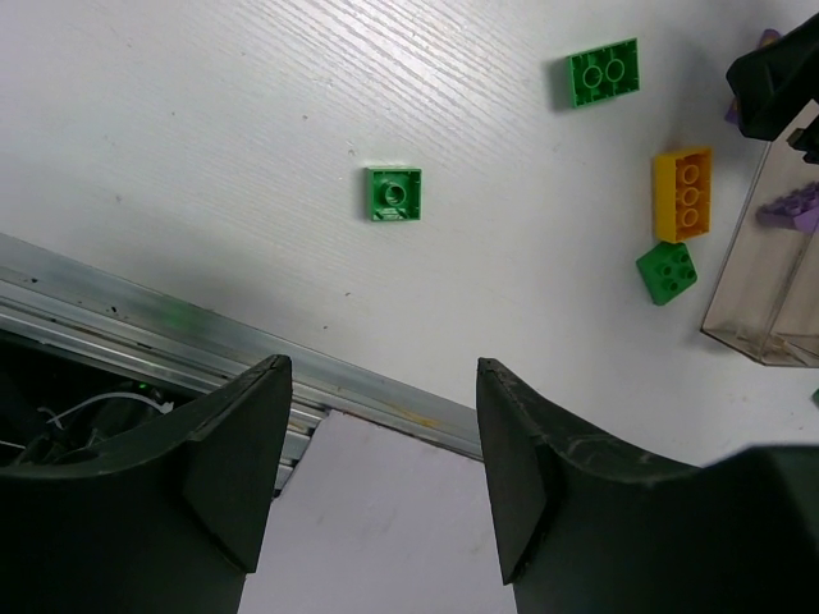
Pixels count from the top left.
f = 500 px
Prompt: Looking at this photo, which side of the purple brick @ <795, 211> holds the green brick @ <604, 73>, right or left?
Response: left

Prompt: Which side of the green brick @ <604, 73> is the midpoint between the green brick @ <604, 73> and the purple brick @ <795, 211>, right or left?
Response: right

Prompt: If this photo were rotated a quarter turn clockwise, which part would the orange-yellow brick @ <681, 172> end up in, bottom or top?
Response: bottom

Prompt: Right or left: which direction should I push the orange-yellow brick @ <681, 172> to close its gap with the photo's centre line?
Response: left

